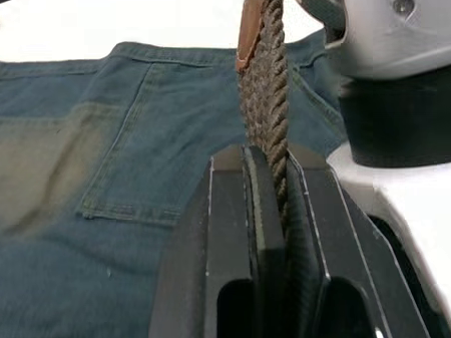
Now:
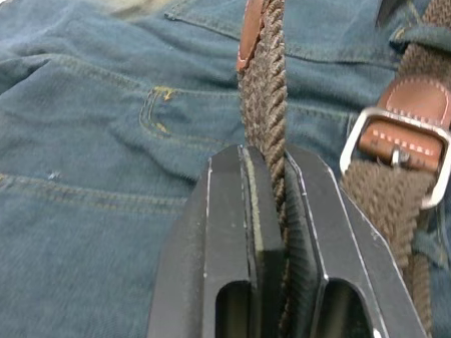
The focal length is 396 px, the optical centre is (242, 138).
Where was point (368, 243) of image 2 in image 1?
on the gripper
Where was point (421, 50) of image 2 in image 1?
hidden
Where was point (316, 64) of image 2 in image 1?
hidden
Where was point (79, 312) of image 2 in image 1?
out of view
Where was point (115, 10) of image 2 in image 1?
[8, 223]
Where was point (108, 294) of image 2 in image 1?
out of view
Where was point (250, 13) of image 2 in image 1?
moved
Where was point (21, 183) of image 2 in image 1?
out of view
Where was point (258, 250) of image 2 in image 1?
on the gripper
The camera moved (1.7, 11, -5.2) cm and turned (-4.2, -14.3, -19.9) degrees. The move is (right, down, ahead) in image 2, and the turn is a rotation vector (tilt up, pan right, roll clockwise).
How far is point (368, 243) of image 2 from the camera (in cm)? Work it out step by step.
Same point in image 1: it moves with the camera, so can't triangulate
Depth by eye ≈ 6.3 cm
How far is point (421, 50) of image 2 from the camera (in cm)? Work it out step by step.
Same point in image 1: hidden, so can't triangulate
Depth by eye ≈ 22.1 cm
